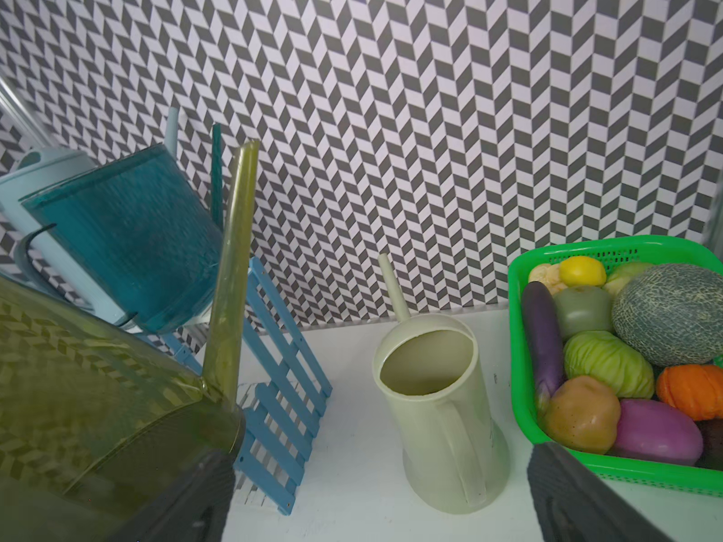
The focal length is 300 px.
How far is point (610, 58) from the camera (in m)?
0.384
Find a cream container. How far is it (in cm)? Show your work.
Position in the image: (437, 394)
Endpoints: (384, 396), (481, 368)
Size in the image = sqrt((481 - 384)**2 + (396 - 368)**2) = 101 px
True size ~ 9.8 cm
Distance = focal length * true size / size in the image = 300 * 9.8 / 101 = 29.1 cm
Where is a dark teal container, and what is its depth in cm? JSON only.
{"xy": [128, 245], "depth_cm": 36.0}
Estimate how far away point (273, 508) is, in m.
0.445
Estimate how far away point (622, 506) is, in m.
0.065
